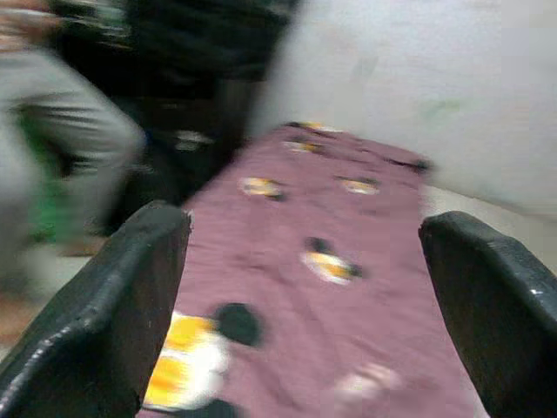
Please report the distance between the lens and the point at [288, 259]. I'd say 73.1 centimeters.
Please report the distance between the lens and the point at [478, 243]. I'd say 7.6 centimeters.
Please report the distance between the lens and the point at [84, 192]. I'd say 103.0 centimeters.
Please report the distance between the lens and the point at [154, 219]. I'd say 8.2 centimeters.
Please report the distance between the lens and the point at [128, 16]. I'd say 114.8 centimeters.
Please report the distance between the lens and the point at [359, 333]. I'd say 59.2 centimeters.
